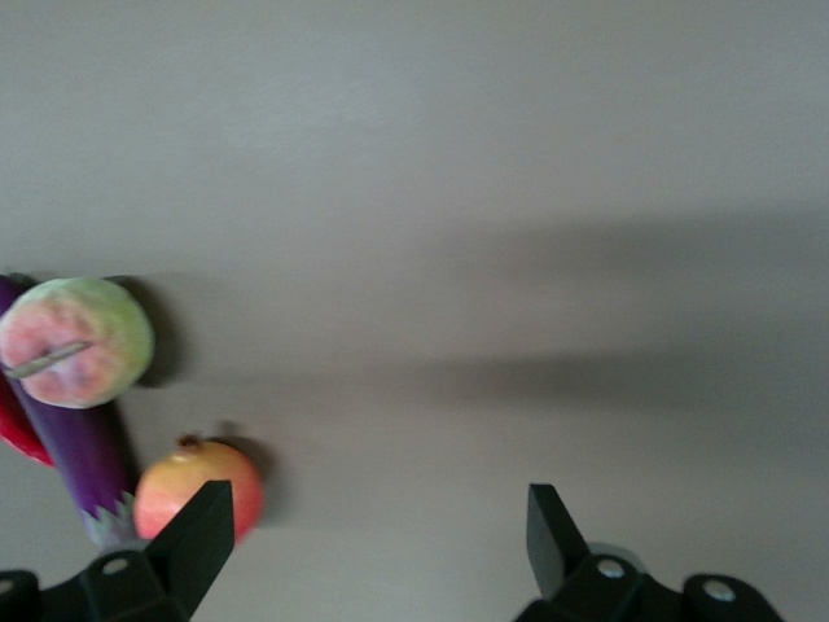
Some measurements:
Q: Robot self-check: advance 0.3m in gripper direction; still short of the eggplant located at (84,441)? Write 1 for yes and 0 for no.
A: 0
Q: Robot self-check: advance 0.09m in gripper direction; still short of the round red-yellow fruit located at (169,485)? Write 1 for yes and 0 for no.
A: 1
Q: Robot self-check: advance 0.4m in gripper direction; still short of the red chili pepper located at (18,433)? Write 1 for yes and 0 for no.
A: 0
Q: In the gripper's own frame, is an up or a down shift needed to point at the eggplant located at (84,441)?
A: It's down.
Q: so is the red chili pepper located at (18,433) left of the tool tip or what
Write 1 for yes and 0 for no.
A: 1
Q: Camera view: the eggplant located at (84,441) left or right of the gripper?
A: Going by the photo, left.
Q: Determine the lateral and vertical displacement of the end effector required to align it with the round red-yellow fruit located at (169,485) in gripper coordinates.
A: Shift 5.7in left and 2.6in down.
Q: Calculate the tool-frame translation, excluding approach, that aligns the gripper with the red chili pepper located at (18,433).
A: It's 11.0in left and 2.0in down.
